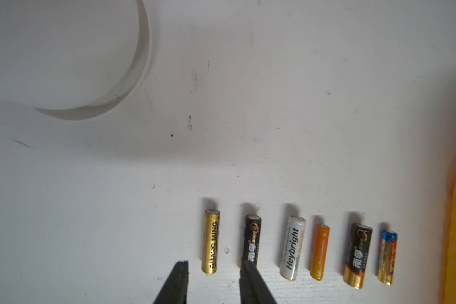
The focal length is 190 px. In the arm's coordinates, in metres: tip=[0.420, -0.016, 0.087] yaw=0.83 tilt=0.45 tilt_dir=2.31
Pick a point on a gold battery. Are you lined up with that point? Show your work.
Gold battery: at (211, 212)
Where the gripper would land: (212, 223)
Gap right in the image ≈ 0.000 m
Gap up in the image ≈ 0.008 m
Image right, in the arm's axes = (cos(yaw), sin(yaw)) = (cos(0.83), sin(0.83)) = (0.675, 0.738)
Image up, in the arm's axes = (-sin(yaw), cos(yaw)) = (-0.738, 0.675)
Move = gap right · image right + gap up · image up = 0.000 · (0.675, 0.738) + 0.008 · (-0.738, 0.675) = (-0.006, 0.005) m
Goal = tip + move = (0.420, -0.016) + (-0.006, 0.005) = (0.414, -0.011) m
Length of the move = √((-0.006)² + 0.005²) = 0.008 m
Lined up (within 0.02 m)? 0.008 < 0.02, so yes
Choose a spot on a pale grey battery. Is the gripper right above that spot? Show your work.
Pale grey battery: at (296, 222)
Where the gripper would land: (212, 223)
Gap right in the image ≈ 0.070 m
Gap up in the image ≈ 0.000 m
Image right, in the arm's axes = (cos(yaw), sin(yaw)) = (cos(0.83), sin(0.83)) = (0.675, 0.738)
Image up, in the arm's axes = (-sin(yaw), cos(yaw)) = (-0.738, 0.675)
Move = gap right · image right + gap up · image up = 0.070 · (0.675, 0.738) + 0.000 · (-0.738, 0.675) = (0.047, 0.052) m
Goal = tip + move = (0.420, -0.016) + (0.047, 0.052) = (0.467, 0.036) m
Length of the move = √(0.047² + 0.052²) = 0.070 m
Lined up (within 0.02 m)? 0.070 ≥ 0.02, so no
